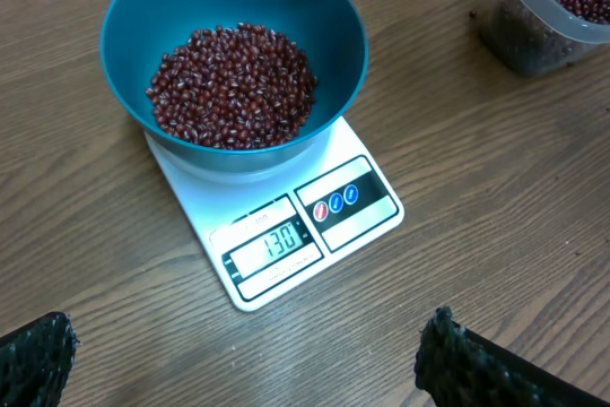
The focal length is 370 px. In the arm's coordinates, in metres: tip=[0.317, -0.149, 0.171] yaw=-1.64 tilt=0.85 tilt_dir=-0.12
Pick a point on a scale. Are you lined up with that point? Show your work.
Scale: at (197, 192)
Going straight down, the gripper lands at: (237, 348)
Error right in the image: about -0.033 m
Error up in the image: about 0.108 m
Image right, in the arm's axes = (cos(yaw), sin(yaw)) = (cos(-1.64), sin(-1.64)) = (-0.069, -0.998)
Image up, in the arm's axes = (-sin(yaw), cos(yaw)) = (0.998, -0.069)
Move = error right * image right + error up * image up = -0.033 * (-0.069, -0.998) + 0.108 * (0.998, -0.069) = (0.110, 0.025) m
Target = tip + move = (0.317, -0.149) + (0.110, 0.025) = (0.427, -0.124) m
Length of the move = sqrt(0.110^2 + 0.025^2) = 0.113 m
Lined up (within 0.02 m)? 0.113 >= 0.02, so no
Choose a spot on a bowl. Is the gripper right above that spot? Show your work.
Bowl: at (133, 46)
Going straight down, the gripper lands at: (237, 348)
Error right in the image: about -0.078 m
Error up in the image: about 0.193 m
Image right, in the arm's axes = (cos(yaw), sin(yaw)) = (cos(-1.64), sin(-1.64)) = (-0.069, -0.998)
Image up, in the arm's axes = (-sin(yaw), cos(yaw)) = (0.998, -0.069)
Move = error right * image right + error up * image up = -0.078 * (-0.069, -0.998) + 0.193 * (0.998, -0.069) = (0.198, 0.065) m
Target = tip + move = (0.317, -0.149) + (0.198, 0.065) = (0.515, -0.084) m
Length of the move = sqrt(0.198^2 + 0.065^2) = 0.208 m
Lined up (within 0.02 m)? 0.208 >= 0.02, so no
